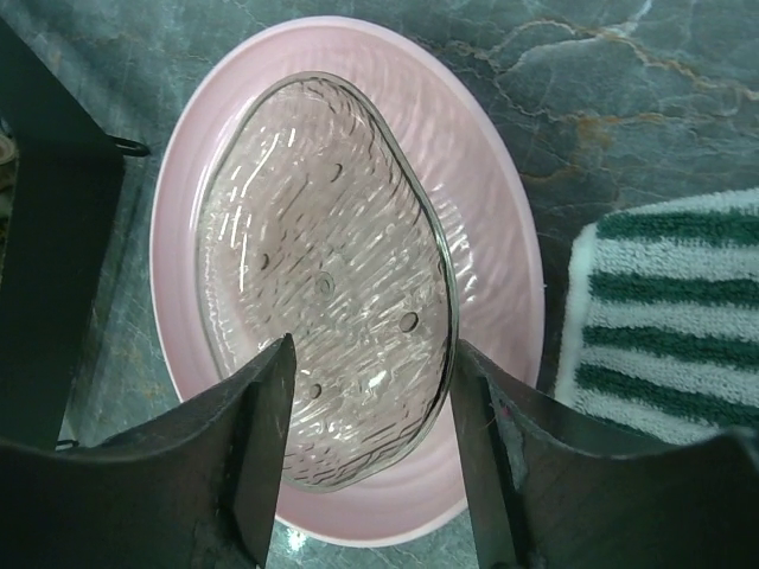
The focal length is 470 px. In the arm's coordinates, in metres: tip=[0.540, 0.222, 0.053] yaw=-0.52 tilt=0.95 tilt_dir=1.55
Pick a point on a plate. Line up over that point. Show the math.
Plate: at (454, 148)
Where the gripper would land: (398, 341)
Offset right in the image: about 0.024 m
Offset up in the image: about 0.062 m
Image right, in the arm's axes = (cos(yaw), sin(yaw)) = (cos(-0.52), sin(-0.52)) = (0.868, -0.497)
Image up, in the arm's axes = (-sin(yaw), cos(yaw)) = (0.497, 0.868)
Move = offset right * image right + offset up * image up = 0.024 * (0.868, -0.497) + 0.062 * (0.497, 0.868) = (0.052, 0.042) m
Goal = tip + move = (0.540, 0.222) + (0.052, 0.042) = (0.592, 0.264) m
Length of the move = sqrt(0.052^2 + 0.042^2) = 0.067 m
Lined up before moving (within 0.02 m)? 0.067 >= 0.02, so no
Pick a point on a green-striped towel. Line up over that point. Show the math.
Green-striped towel: at (659, 360)
Where the gripper would land: (398, 341)
Offset right in the image: about 0.079 m
Offset up in the image: about 0.001 m
Image right, in the arm's axes = (cos(yaw), sin(yaw)) = (cos(-0.52), sin(-0.52)) = (0.868, -0.497)
Image up, in the arm's axes = (-sin(yaw), cos(yaw)) = (0.497, 0.868)
Move = offset right * image right + offset up * image up = 0.079 * (0.868, -0.497) + 0.001 * (0.497, 0.868) = (0.069, -0.038) m
Goal = tip + move = (0.540, 0.222) + (0.069, -0.038) = (0.609, 0.184) m
Length of the move = sqrt(0.069^2 + (-0.038)^2) = 0.079 m
Lined up before moving (within 0.02 m)? 0.079 >= 0.02, so no
